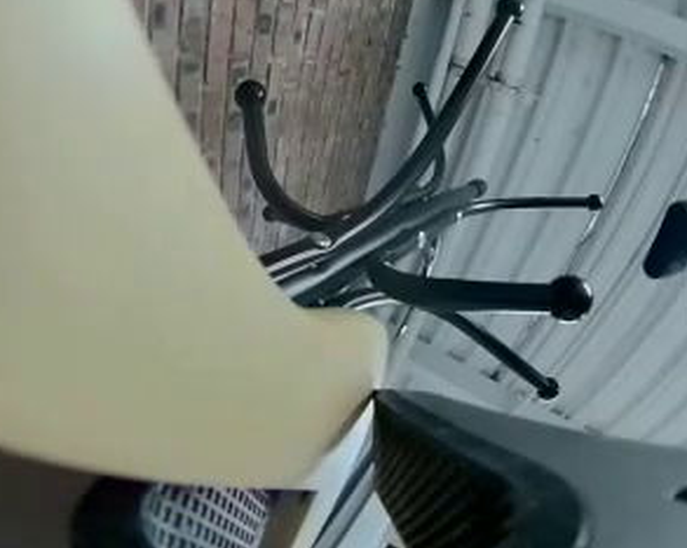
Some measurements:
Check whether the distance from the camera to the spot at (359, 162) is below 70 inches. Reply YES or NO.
YES

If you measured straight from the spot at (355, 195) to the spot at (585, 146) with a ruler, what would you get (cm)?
100.0 centimetres

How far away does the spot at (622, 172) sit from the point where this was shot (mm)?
1219 millimetres

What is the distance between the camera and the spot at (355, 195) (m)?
1.427 metres

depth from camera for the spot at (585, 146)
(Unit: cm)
126.2 centimetres

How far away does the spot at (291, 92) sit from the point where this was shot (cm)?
79.2 centimetres

